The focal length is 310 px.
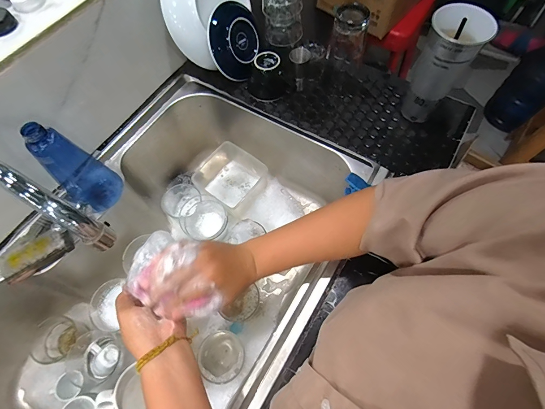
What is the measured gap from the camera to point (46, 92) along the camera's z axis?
0.466m

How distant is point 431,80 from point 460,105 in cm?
16.2

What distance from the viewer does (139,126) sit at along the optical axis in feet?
2.098

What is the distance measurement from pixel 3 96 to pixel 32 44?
0.082 meters

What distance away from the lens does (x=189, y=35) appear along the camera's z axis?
57.0 cm

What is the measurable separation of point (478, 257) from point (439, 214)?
3.24 inches

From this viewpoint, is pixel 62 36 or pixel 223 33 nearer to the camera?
pixel 62 36

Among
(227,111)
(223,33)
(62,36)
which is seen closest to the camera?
(62,36)

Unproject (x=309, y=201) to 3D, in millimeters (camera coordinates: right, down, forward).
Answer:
(92, -8, 752)

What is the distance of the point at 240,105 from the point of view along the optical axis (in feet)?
2.095

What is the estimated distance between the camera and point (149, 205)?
26.90 inches

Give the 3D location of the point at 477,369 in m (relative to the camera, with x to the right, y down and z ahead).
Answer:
(0.126, 0.102, 0.189)

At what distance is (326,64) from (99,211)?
20.56 inches

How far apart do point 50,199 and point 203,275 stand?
6.76 inches

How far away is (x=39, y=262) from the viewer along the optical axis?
492 mm

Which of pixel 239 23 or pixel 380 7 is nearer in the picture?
pixel 239 23

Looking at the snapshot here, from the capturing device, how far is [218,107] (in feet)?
2.224

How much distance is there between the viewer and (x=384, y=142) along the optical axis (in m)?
0.576

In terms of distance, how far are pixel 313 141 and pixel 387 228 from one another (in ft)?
1.011

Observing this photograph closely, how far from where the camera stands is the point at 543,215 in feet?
0.650

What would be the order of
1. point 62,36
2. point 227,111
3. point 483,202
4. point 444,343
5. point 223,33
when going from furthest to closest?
1. point 227,111
2. point 223,33
3. point 62,36
4. point 483,202
5. point 444,343

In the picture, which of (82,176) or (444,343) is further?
(82,176)

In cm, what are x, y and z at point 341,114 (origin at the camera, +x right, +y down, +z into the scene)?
(13.6, -17.8, 60.5)
